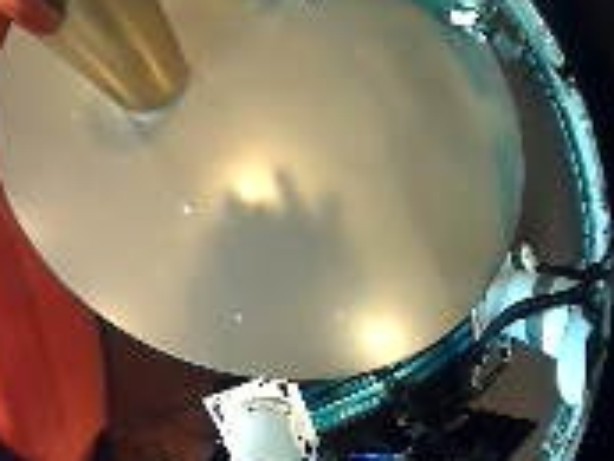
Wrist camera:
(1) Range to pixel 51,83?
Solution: About 9.4 inches.
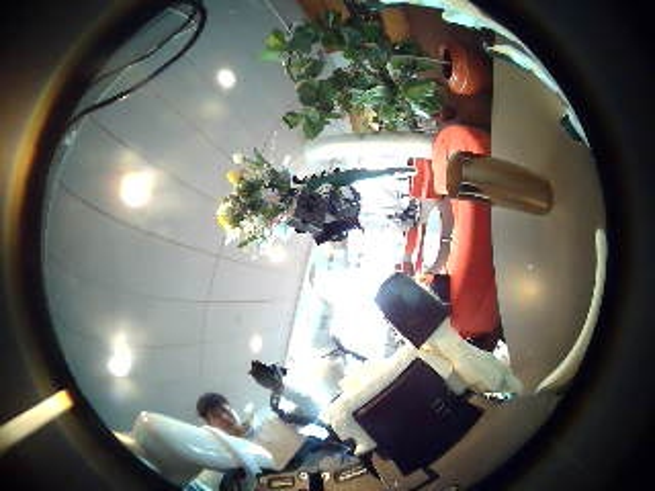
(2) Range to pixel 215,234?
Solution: About 70.1 inches.
